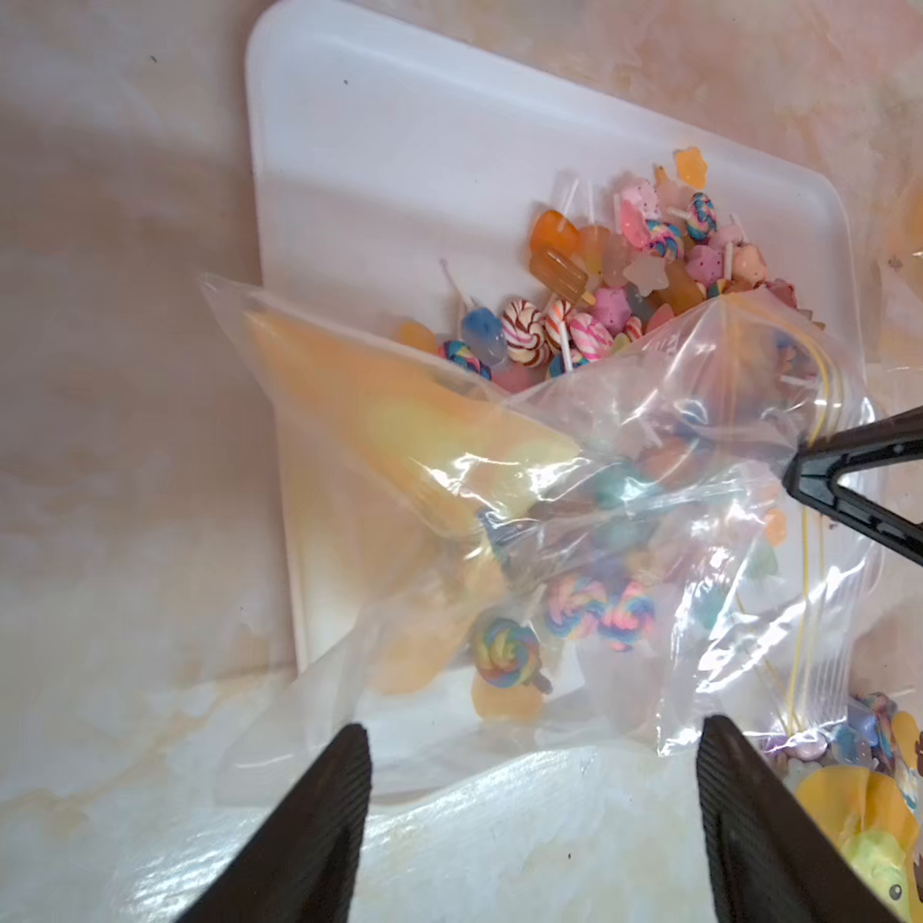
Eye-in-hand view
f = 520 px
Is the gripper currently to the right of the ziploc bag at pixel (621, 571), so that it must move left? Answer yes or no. no
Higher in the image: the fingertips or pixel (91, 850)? the fingertips
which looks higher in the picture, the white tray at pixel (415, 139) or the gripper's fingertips the white tray at pixel (415, 139)
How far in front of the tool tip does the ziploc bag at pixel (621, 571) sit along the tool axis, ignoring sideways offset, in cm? approximately 7.7 cm
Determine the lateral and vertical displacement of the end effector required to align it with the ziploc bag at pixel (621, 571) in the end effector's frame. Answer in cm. 3.2 cm to the right / 2.4 cm down
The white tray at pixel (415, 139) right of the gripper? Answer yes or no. no
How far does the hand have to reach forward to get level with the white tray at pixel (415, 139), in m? approximately 0.177 m
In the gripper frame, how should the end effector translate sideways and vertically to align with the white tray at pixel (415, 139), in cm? 4.5 cm to the left / 10.0 cm up
